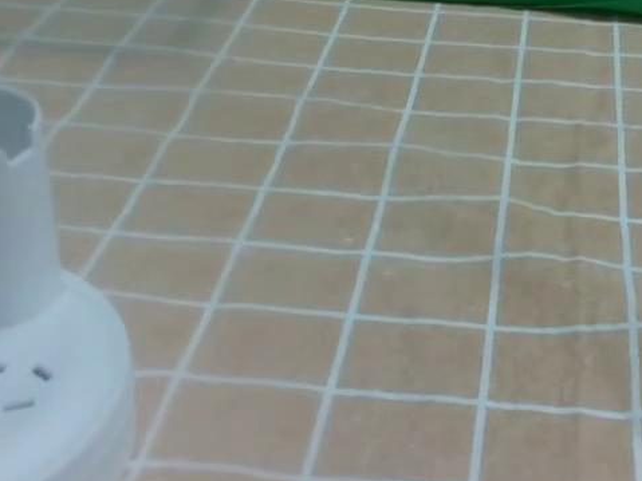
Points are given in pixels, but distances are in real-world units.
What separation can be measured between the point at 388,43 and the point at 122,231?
0.690 ft

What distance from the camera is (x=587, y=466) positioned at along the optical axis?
1.186ft

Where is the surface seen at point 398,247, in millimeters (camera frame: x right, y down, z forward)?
(30, 3, 465)

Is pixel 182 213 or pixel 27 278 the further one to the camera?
pixel 182 213

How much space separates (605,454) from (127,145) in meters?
0.262

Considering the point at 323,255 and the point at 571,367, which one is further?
the point at 323,255

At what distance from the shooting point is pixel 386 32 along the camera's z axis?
640 millimetres

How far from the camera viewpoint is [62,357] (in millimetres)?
362

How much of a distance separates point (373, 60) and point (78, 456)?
1.056 feet

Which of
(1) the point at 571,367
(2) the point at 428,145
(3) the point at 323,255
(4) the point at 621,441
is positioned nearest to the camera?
(4) the point at 621,441

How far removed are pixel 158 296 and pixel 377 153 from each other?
132 mm

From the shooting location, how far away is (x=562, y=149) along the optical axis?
52.9cm

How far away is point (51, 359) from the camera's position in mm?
361

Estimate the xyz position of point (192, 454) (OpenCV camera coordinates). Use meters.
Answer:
(-0.037, 0.064, 0.372)

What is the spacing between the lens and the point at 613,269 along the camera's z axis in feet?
1.469

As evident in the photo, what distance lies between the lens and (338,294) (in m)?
0.440

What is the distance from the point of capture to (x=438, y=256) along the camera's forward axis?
0.459 m

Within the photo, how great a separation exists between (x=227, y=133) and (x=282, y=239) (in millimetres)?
92

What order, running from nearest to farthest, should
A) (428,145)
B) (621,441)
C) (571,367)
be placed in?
1. (621,441)
2. (571,367)
3. (428,145)

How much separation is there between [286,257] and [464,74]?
7.20 inches

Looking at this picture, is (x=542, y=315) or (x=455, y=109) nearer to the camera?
(x=542, y=315)

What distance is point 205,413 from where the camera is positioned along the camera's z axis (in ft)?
1.270

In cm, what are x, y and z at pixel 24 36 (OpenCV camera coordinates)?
(-14.7, -10.3, 63.6)
